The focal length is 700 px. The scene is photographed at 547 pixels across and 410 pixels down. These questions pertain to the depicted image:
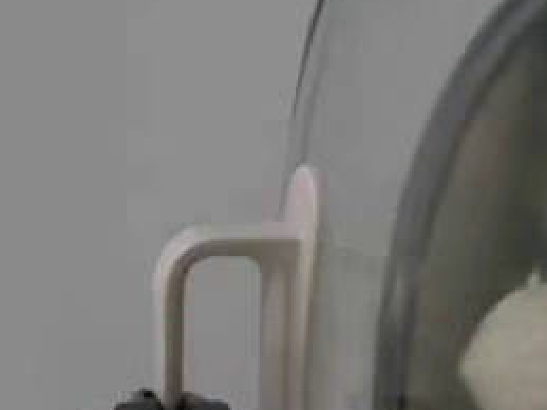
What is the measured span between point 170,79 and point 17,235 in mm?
163

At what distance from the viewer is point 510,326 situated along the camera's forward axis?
32.0cm

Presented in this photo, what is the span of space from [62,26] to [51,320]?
0.220m

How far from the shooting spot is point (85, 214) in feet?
1.669

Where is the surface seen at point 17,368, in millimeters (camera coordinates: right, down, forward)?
(-197, 126, 506)

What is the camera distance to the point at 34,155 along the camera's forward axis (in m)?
0.499

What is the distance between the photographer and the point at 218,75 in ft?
1.709

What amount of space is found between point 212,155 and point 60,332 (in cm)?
17.8

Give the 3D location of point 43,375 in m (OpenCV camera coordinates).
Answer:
(-0.177, 0.131, 0.510)

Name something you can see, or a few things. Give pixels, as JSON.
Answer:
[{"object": "glass", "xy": [444, 168]}]

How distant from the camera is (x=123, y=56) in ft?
1.665

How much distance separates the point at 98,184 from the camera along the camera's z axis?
1.670 feet

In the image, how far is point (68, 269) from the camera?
0.509 m

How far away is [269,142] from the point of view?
1.742 feet

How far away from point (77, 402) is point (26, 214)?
152 millimetres
